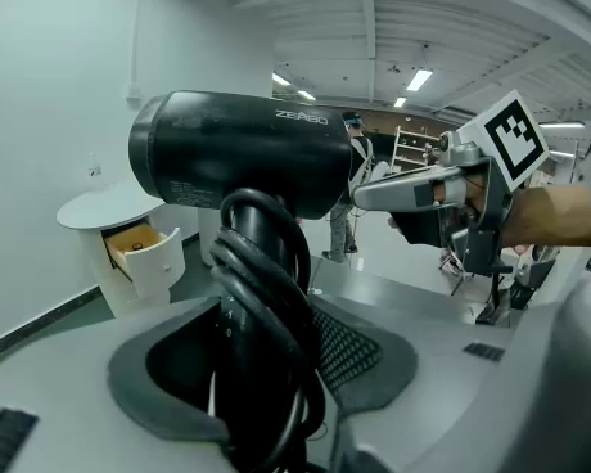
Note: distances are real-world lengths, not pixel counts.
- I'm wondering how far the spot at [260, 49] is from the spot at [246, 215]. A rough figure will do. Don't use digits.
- Two thousand six hundred forty-one millimetres.
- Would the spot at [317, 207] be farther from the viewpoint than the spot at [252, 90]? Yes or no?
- No.
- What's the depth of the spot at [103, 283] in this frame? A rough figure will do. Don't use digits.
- Six hundred seventy millimetres.
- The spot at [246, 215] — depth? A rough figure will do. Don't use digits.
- One hundred four millimetres.
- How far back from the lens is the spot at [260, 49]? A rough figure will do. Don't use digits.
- One thousand six hundred eight millimetres.
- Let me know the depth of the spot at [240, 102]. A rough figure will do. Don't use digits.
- Ninety-eight millimetres.
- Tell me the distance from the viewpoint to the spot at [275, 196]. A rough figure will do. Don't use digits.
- One hundred thirteen millimetres.
